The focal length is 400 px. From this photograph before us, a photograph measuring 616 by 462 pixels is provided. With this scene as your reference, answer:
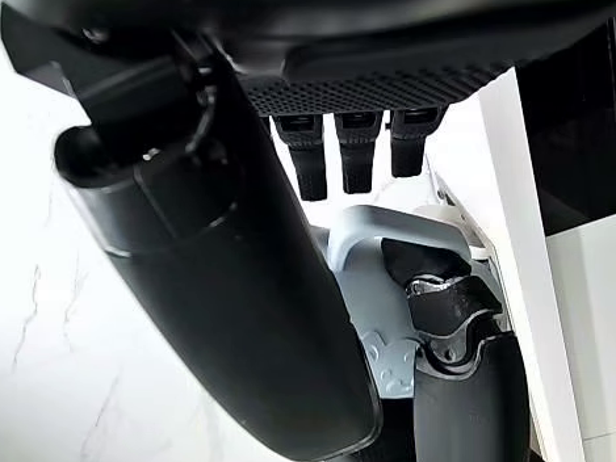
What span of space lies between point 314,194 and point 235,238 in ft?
0.314

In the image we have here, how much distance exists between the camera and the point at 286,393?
77 mm

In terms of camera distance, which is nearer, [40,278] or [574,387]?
[574,387]

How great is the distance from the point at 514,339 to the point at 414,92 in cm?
12.2

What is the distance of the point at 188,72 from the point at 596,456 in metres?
0.869

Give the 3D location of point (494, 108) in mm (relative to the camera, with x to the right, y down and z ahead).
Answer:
(196, -129, 419)

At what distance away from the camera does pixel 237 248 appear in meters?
0.064

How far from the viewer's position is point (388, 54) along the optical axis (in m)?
0.059

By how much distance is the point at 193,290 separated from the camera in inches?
2.59

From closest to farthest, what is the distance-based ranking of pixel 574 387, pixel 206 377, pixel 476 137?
pixel 206 377 < pixel 476 137 < pixel 574 387

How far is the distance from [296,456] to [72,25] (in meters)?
0.088

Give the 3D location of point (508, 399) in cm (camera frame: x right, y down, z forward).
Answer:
(7.7, 6.4, 14.7)

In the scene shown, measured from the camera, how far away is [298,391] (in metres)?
0.078

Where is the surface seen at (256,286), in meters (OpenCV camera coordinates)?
(-0.009, 0.009, 0.068)

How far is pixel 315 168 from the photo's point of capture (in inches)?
5.92

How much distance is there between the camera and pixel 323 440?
0.085m

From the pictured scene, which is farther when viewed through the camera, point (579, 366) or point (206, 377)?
point (579, 366)

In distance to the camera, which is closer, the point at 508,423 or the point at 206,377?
the point at 206,377

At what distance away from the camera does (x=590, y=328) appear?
1.793ft

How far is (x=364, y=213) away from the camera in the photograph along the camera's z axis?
0.542 ft

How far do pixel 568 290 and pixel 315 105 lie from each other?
57.6cm

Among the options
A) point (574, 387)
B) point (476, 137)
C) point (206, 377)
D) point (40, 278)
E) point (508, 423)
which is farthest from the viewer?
point (40, 278)

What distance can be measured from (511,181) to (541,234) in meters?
0.079
